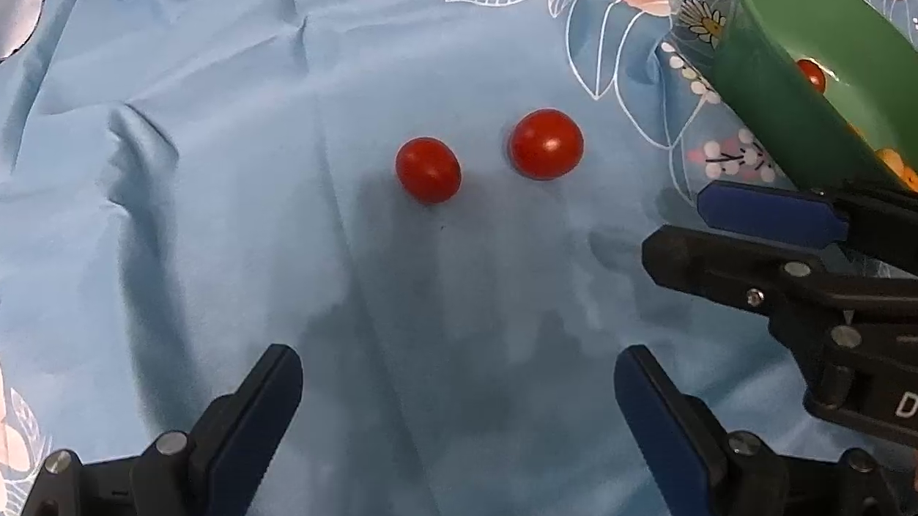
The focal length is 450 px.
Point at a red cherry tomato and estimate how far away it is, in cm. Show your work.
Location: (545, 146)
Opposite edges: (511, 161), (578, 128)
Apparent size = √((578 − 511)² + (161 − 128)²) = 75 px
Actual size ≈ 3.3 cm
Distance from the camera = focal length × actual size / apparent size = 450 × 3.3 / 75 = 19.8 cm
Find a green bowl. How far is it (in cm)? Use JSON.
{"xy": [790, 14], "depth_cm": 22.8}
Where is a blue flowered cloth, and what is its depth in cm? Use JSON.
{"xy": [167, 190], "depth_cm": 19.2}
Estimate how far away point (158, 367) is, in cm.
13.6
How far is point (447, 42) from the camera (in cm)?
23.5
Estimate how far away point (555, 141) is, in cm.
18.6
